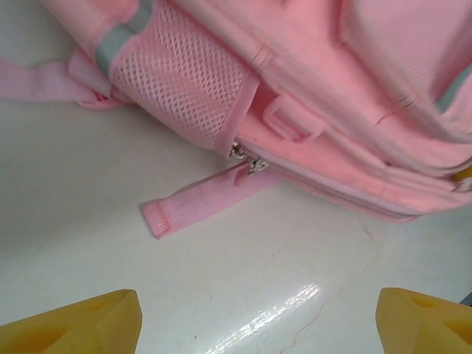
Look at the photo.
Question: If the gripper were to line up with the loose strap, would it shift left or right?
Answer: left

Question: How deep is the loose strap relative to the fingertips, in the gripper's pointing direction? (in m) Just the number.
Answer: 0.142

